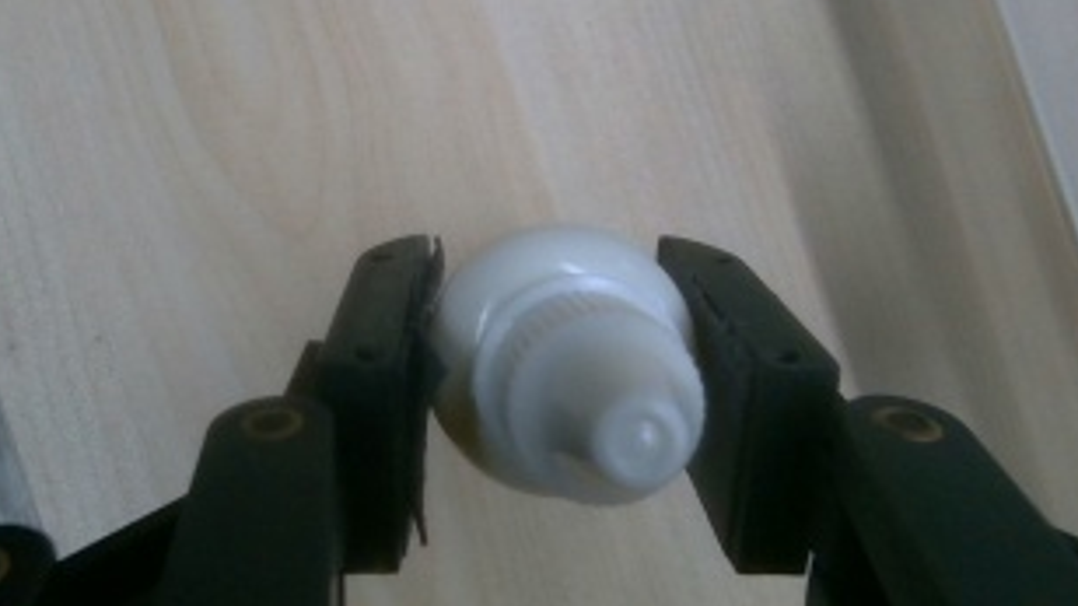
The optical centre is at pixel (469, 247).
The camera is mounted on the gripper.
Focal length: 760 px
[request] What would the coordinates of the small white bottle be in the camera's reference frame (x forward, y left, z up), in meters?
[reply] [0.072, -0.010, -0.011]
